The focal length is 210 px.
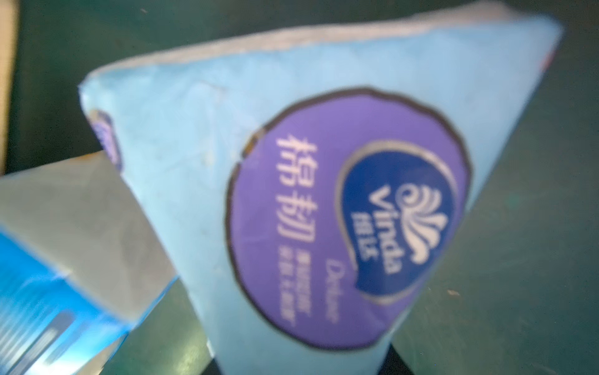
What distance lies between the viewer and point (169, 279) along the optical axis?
11.8 cm

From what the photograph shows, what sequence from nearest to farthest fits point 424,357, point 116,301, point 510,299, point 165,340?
point 116,301
point 510,299
point 424,357
point 165,340

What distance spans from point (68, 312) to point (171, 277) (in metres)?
0.042

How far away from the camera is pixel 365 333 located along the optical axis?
0.219 ft

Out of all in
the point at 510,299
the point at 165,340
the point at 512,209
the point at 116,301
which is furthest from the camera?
the point at 165,340

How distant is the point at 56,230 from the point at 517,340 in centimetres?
29.4

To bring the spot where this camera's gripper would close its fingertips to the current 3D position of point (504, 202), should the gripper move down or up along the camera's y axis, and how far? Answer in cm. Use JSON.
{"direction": "up", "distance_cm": 3.9}

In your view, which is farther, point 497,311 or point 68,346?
point 497,311

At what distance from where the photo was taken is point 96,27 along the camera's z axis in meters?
0.117

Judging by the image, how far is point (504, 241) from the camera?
5.07 inches

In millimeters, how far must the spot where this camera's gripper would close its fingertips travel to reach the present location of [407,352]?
146

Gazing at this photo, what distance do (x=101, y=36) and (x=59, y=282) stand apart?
4.77 inches

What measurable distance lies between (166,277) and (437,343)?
0.204 m

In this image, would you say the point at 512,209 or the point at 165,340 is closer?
the point at 512,209

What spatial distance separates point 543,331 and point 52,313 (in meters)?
0.295

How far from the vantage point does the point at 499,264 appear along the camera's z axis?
135mm

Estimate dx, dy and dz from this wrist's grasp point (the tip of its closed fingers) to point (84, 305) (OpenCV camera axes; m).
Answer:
(-0.100, 0.003, 0.002)

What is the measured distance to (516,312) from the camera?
146mm

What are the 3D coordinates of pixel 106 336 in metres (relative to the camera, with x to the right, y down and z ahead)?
(-0.094, 0.071, 0.103)

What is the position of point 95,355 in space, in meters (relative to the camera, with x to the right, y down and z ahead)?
(-0.107, 0.086, 0.111)

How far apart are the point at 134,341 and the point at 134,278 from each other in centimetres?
19.1

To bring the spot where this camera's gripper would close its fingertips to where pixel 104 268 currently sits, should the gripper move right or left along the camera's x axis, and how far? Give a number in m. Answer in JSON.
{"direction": "left", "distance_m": 0.095}

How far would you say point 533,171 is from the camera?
112 millimetres

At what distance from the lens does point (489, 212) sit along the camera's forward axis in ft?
0.406

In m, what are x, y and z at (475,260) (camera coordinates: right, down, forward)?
(0.115, 0.048, 0.136)

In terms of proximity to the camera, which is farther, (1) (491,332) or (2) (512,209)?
(1) (491,332)

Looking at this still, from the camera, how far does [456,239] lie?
0.435 ft
